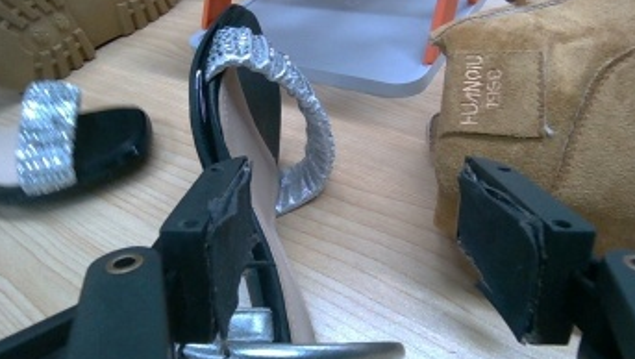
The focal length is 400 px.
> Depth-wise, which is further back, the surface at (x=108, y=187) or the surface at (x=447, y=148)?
surface at (x=108, y=187)
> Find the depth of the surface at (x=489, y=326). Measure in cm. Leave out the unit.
17.1
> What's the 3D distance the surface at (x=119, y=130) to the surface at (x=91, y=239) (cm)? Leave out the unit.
8.1
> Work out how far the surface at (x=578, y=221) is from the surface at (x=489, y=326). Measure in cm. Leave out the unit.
11.6
